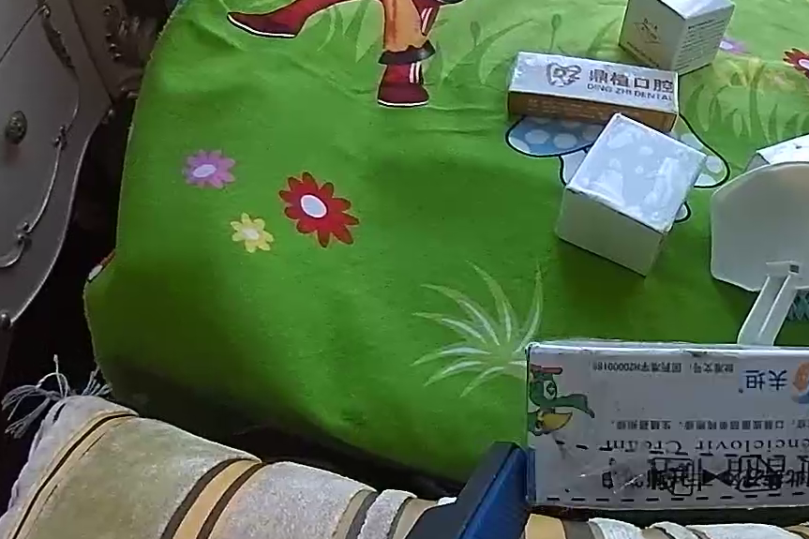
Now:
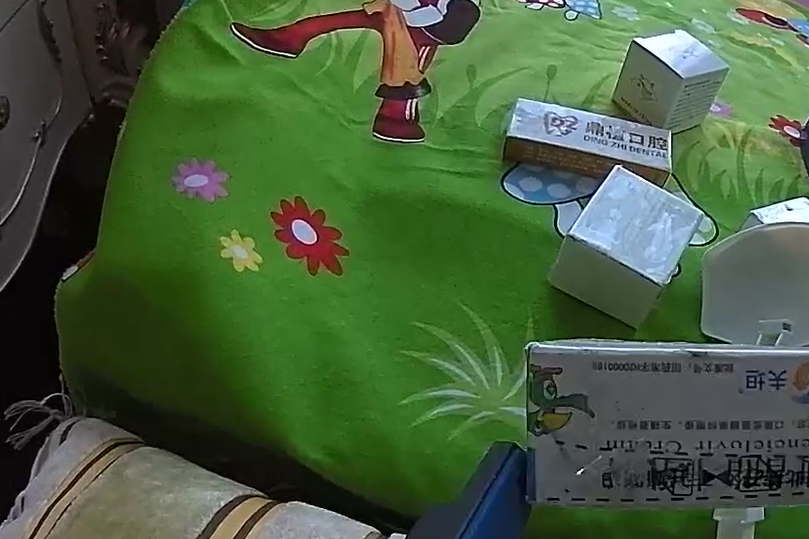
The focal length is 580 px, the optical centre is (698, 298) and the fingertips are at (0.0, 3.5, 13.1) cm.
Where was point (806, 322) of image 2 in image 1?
out of view
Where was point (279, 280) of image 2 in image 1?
[292, 256]
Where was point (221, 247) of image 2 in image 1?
[233, 232]
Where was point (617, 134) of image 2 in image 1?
[621, 80]
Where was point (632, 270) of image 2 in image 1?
[634, 220]
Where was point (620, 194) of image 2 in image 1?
[619, 143]
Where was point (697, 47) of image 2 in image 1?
out of view
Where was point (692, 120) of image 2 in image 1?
[701, 60]
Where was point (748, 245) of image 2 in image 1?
[755, 186]
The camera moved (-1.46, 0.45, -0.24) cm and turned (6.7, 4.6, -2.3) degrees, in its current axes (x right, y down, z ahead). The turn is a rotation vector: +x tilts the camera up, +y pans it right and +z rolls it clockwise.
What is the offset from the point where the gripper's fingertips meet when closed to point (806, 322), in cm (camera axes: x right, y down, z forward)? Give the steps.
Same point in image 1: out of view, so can't triangulate
Depth: about 21.2 cm
Right of the camera = (x - centre x) * depth / focal length = (806 - 698) * 21.2 / 580 = 3.9 cm
Down from the camera = (y - centre y) * depth / focal length = (322 - 298) * 21.2 / 580 = 0.9 cm
From the fingertips = (right, down, depth) - fingertips = (3.9, 0.9, 21.2) - (0.0, 3.5, 13.1) = (3.9, -2.6, 8.1) cm
If I closed now, would that point be between the fingertips? no
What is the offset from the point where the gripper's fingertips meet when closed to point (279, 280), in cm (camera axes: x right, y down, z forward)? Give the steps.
Same point in image 1: (292, 256)
Lens distortion: large, but it has little effect on this depth
Without the rotation = (292, 256) rotated by (-6.7, -4.6, 2.3) degrees = (221, 305)
Shift in x = 221 - 279 = -58 px
Pixels from centre = 221 - 698 = -477 px
Depth = (focal length * move right - pixels from centre * move ahead) / shift = (580 * (-1.46) - (-477) * (-0.24)) / (-58) = (-846.8 - 114.48) / (-58) = -961.28 / (-58) = 16.6 cm
Right of the camera: about -14.8 cm
Down from the camera: about -0.6 cm
From the fingertips = (right, down, depth) - fingertips = (-14.8, -0.6, 16.6) - (0.0, 3.5, 13.1) = (-14.8, -4.1, 3.5) cm
If I closed now, would that point be between the fingertips? no
